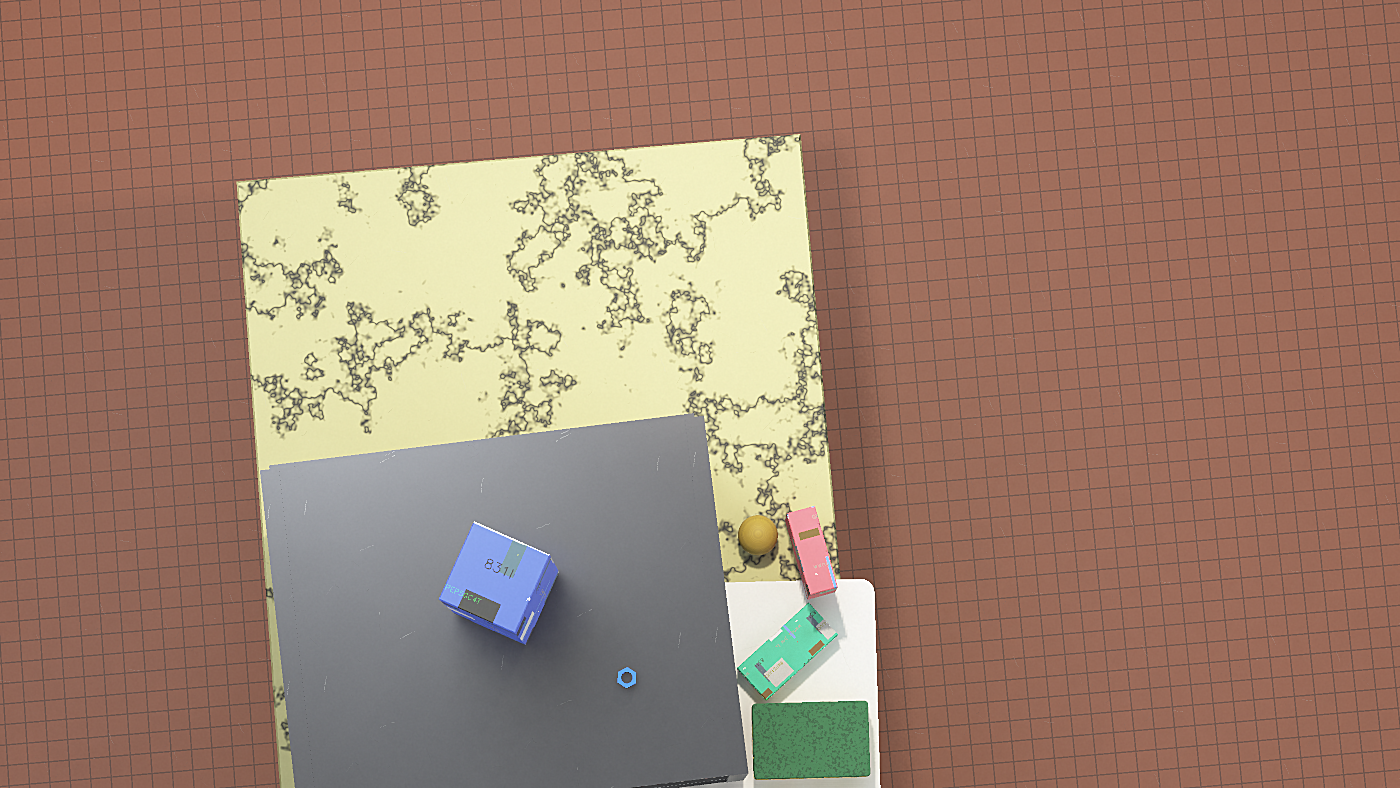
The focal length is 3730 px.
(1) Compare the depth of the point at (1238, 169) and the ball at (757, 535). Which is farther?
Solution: The point at (1238, 169)
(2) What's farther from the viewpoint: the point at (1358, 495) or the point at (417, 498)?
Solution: The point at (1358, 495)
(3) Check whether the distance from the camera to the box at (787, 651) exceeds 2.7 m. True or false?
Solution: True
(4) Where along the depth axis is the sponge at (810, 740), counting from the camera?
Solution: 3.65 m
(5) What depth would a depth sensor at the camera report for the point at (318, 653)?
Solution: 3.29 m
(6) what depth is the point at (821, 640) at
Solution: 3.68 m
